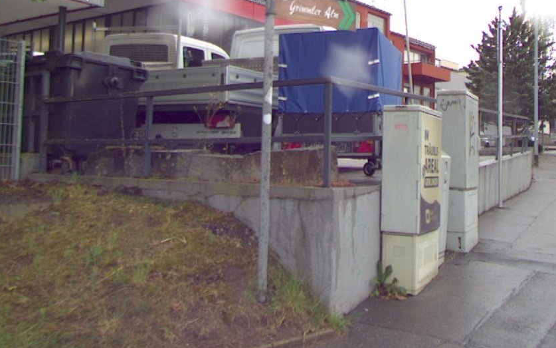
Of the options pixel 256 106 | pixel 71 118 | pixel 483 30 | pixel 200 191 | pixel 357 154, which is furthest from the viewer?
pixel 483 30

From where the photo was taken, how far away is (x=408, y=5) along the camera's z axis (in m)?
19.6

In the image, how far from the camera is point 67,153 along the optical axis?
662cm

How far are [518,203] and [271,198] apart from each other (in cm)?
772

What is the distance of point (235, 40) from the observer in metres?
10.8

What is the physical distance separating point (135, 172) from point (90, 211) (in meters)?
1.09

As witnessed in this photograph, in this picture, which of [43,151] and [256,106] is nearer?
[43,151]

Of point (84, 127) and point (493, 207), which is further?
point (493, 207)

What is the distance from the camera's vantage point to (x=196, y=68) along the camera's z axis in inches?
302

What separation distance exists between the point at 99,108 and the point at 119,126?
287mm

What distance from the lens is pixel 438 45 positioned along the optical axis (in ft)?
188

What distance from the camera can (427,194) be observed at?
5270mm

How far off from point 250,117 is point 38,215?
4082 millimetres

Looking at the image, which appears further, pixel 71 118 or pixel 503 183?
pixel 503 183

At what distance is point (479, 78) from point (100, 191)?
36.6m

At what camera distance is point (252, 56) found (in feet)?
31.7

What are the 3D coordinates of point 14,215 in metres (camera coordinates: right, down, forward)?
(-2.03, 0.30, 5.16)

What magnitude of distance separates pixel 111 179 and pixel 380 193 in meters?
2.36

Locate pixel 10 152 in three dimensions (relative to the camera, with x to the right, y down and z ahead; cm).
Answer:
(-277, -23, 688)

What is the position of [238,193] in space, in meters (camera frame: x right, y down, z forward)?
(-0.29, 0.14, 4.96)

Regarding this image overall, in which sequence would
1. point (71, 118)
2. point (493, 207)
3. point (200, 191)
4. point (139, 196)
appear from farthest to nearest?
point (493, 207) > point (71, 118) > point (139, 196) > point (200, 191)

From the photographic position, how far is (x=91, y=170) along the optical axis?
256 inches

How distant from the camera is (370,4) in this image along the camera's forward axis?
142 feet
